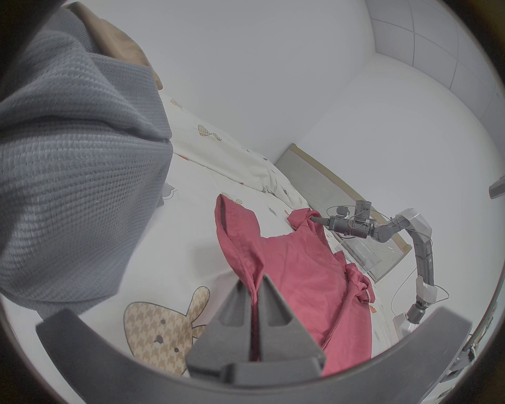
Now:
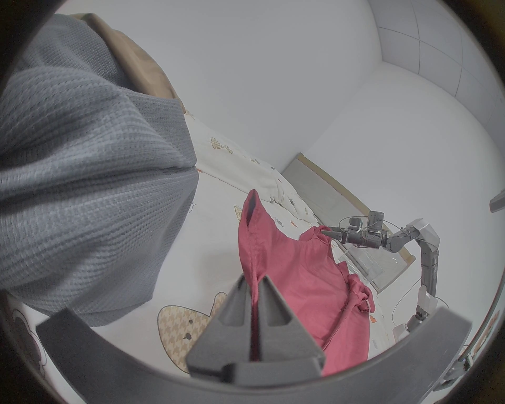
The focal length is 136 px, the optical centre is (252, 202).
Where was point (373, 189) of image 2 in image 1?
[367, 179]
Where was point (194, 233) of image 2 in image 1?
[173, 221]
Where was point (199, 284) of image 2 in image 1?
[176, 277]
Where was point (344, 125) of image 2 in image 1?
[337, 116]
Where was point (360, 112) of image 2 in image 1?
[353, 103]
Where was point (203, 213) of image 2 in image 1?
[186, 200]
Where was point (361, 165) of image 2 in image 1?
[355, 155]
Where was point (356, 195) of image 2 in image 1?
[350, 185]
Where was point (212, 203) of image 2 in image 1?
[197, 190]
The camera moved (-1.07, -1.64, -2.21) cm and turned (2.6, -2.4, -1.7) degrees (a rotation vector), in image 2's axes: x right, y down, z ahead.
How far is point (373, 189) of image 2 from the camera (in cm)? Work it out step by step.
In image 1: (367, 179)
Lens distortion: too large to triangulate
Estimated depth ≈ 99.3 cm
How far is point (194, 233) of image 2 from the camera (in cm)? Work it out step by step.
In image 1: (173, 221)
Lens distortion: too large to triangulate
Estimated depth ≈ 17.7 cm
